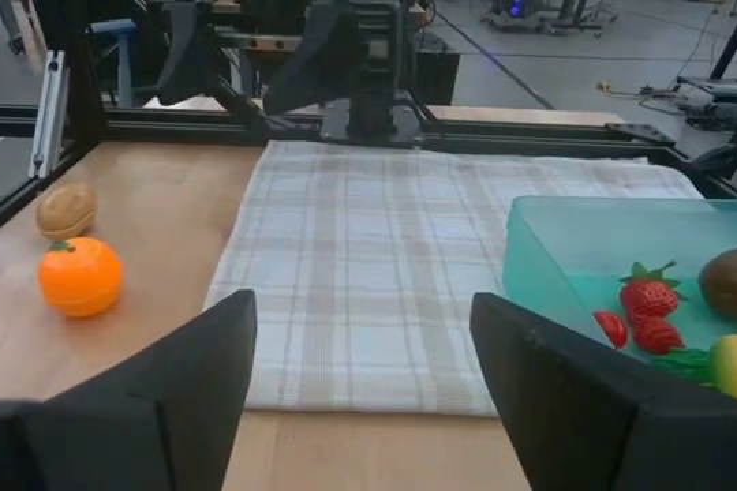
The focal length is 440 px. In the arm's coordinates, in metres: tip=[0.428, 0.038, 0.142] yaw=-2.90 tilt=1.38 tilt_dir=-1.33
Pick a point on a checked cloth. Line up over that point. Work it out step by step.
Checked cloth: pixel (369, 240)
Going straight down, the gripper lands: below the picture
Offset right in the picture ≈ 0.031 m
Offset up in the picture ≈ 0.254 m
Picture right, in the arm's axes = (cos(yaw), sin(yaw)) = (cos(-2.90), sin(-2.90)) = (-0.971, -0.239)
Picture up, in the arm's axes = (-sin(yaw), cos(yaw)) = (0.239, -0.971)
Move = offset right × picture right + offset up × picture up = 0.031 × (-0.971, -0.239) + 0.254 × (0.239, -0.971) = (0.031, -0.254) m
Goal = tip + move = (0.428, 0.038) + (0.031, -0.254) = (0.459, -0.216) m
Distance to move = √(0.031² + (-0.254)²) = 0.256 m
Lined up before moving (within 0.02 m)? 0.256 ≥ 0.02, so no
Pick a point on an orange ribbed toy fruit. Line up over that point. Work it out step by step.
Orange ribbed toy fruit: pixel (79, 265)
Going straight down, the gripper lands: below the picture
Offset right in the picture ≈ -0.174 m
Offset up in the picture ≈ 0.161 m
Picture right, in the arm's axes = (cos(yaw), sin(yaw)) = (cos(-2.90), sin(-2.90)) = (-0.971, -0.239)
Picture up, in the arm's axes = (-sin(yaw), cos(yaw)) = (0.239, -0.971)
Move = offset right × picture right + offset up × picture up = -0.174 × (-0.971, -0.239) + 0.161 × (0.239, -0.971) = (0.207, -0.115) m
Goal = tip + move = (0.428, 0.038) + (0.207, -0.115) = (0.635, -0.077) m
Distance to move = √(0.207² + (-0.115)²) = 0.237 m
Lined up before moving (within 0.02 m)? 0.237 ≥ 0.02, so no
